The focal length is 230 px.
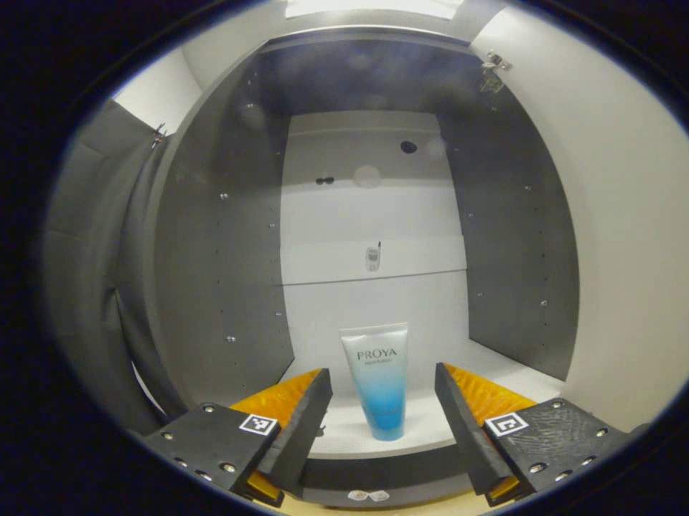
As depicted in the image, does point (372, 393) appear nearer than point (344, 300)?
Yes

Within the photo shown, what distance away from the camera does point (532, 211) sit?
0.216m

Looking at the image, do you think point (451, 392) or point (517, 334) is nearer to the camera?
point (451, 392)

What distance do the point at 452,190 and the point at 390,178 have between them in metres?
0.147

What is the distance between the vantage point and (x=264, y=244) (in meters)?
0.370

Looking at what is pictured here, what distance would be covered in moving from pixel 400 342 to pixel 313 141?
0.528 metres

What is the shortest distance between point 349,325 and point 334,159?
16.28 inches

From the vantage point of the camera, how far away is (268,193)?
39.2cm

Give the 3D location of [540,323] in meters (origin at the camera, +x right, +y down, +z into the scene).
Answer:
(0.252, 0.100, 0.208)

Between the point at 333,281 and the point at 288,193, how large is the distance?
23.6 cm

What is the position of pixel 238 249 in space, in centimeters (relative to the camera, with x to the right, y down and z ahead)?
(-13.7, -1.2, 27.4)

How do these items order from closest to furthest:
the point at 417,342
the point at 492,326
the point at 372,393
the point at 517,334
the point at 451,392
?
the point at 451,392
the point at 372,393
the point at 517,334
the point at 492,326
the point at 417,342

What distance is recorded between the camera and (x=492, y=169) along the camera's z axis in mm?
291

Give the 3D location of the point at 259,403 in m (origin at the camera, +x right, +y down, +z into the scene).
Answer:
(-0.049, 0.086, 0.093)

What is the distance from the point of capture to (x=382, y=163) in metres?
0.481

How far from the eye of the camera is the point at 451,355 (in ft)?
1.182

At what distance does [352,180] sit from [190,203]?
370 mm

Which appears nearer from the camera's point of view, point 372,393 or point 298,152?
point 372,393

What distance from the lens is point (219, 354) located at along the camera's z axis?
0.190 metres

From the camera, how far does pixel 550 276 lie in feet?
0.628

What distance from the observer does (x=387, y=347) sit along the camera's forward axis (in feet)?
0.543

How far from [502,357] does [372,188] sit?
458 millimetres

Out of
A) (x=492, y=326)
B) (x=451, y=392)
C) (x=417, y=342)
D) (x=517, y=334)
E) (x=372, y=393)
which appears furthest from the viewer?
(x=417, y=342)
